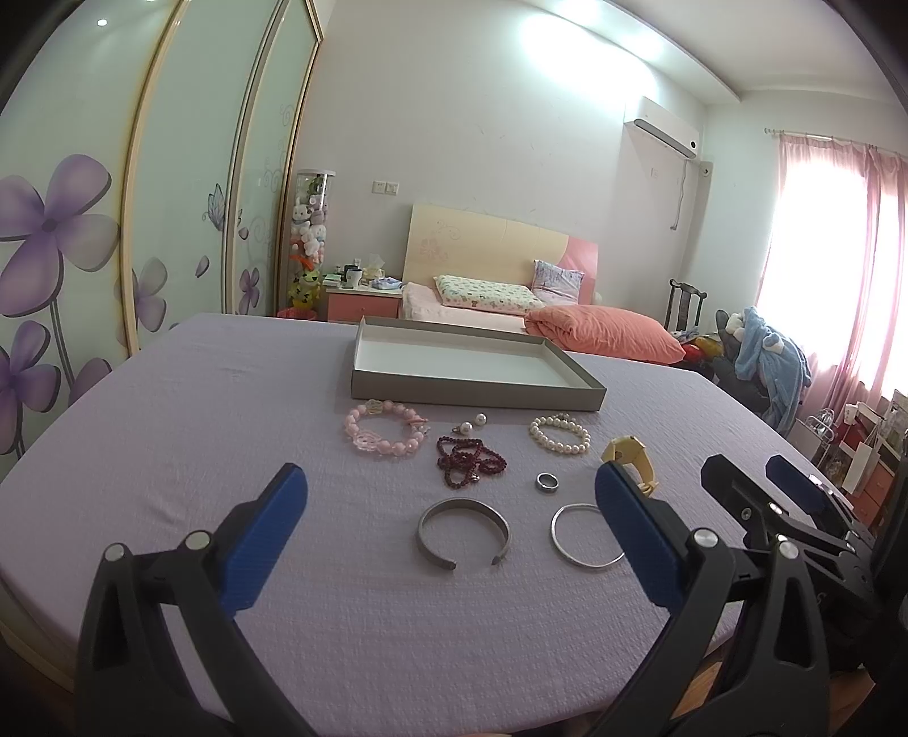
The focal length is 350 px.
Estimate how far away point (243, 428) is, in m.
0.29
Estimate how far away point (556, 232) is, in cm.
241.1
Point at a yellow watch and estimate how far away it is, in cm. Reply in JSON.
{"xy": [633, 460], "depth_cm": 33.4}
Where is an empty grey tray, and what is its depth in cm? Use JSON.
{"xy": [471, 392], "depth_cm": 39.7}
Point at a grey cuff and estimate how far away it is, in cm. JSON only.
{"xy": [463, 530], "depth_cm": 23.6}
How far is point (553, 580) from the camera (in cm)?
20.2
